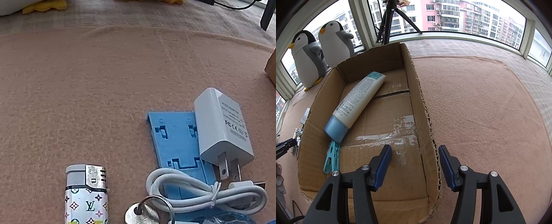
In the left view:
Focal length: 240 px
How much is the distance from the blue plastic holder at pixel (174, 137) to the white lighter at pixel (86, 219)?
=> 7.7 centimeters
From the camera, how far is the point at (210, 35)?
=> 26.8 centimeters
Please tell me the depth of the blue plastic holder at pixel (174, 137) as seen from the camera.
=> 15.3 centimeters
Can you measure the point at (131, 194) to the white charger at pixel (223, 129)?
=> 6.6 centimeters
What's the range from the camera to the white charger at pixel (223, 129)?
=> 13.6 centimeters
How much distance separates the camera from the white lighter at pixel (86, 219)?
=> 10.5 centimeters
